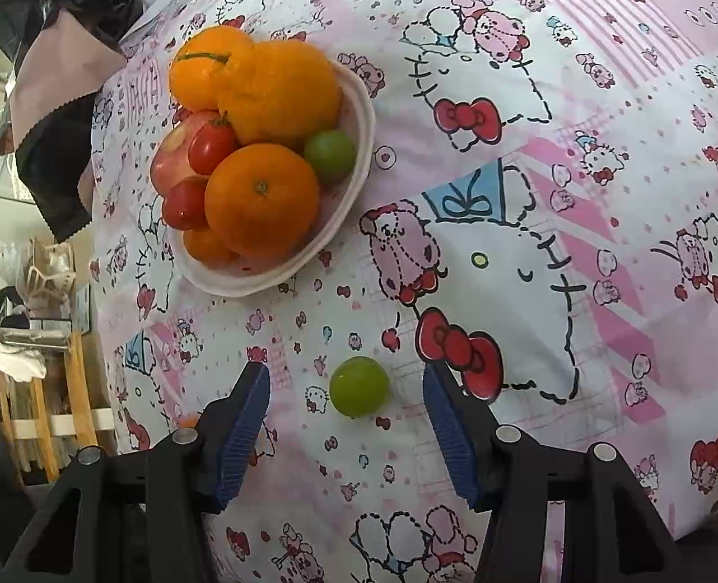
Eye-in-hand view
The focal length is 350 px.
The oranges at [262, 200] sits 16.9 cm from the camera.
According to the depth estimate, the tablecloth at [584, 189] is 15.0 cm from the camera.
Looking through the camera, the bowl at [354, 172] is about 20.0 cm away.
